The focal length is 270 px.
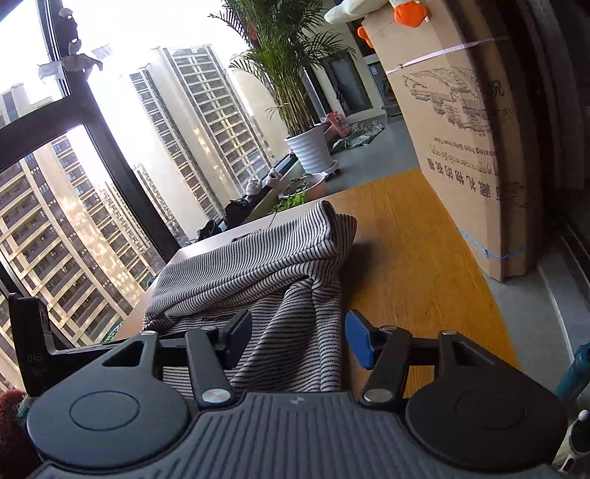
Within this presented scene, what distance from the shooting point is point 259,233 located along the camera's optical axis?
34.1 centimetres

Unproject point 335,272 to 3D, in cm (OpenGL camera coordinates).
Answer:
(3.6, -2.0, -25.5)

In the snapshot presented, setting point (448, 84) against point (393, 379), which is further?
point (448, 84)

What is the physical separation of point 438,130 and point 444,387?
832mm

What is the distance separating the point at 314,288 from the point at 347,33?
13.040 feet

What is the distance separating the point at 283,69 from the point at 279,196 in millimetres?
997

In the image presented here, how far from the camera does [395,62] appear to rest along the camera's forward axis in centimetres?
68.4

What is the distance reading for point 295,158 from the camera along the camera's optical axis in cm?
233.9

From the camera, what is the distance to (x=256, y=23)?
157.3 centimetres

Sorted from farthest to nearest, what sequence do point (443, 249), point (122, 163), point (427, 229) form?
1. point (122, 163)
2. point (427, 229)
3. point (443, 249)

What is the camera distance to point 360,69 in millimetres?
3150

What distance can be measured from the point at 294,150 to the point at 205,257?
1.870 metres

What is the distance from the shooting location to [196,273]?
355 mm

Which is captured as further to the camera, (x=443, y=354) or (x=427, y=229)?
(x=427, y=229)

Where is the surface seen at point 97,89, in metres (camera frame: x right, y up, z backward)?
(-0.879, 0.708, -0.807)

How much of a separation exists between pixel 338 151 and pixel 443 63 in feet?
7.732

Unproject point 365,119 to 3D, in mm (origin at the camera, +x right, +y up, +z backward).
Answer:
(957, 1857, -3497)

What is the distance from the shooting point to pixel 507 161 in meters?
0.500

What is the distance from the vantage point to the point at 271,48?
1.650 metres

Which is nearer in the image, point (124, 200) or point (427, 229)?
point (427, 229)

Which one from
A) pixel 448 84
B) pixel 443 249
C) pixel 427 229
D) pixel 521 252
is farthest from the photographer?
pixel 521 252

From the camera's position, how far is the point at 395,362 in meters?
0.071

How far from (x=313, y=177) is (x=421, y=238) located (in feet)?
5.548
